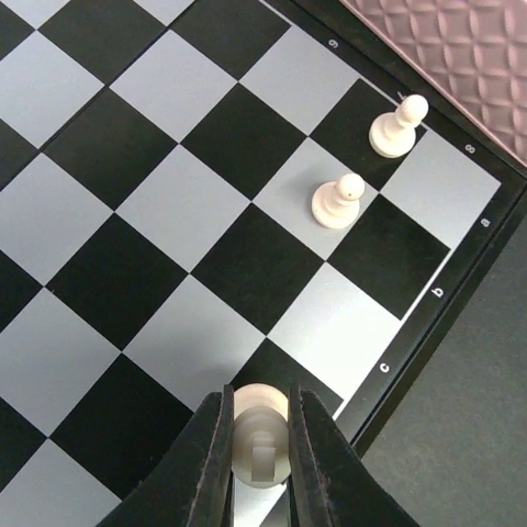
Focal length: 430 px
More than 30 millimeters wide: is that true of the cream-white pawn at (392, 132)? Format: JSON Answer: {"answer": false}
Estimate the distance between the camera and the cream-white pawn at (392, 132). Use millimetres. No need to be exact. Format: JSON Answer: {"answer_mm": 144}
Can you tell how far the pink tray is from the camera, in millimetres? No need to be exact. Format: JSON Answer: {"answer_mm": 144}
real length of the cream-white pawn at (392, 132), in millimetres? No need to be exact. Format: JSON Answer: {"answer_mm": 23}
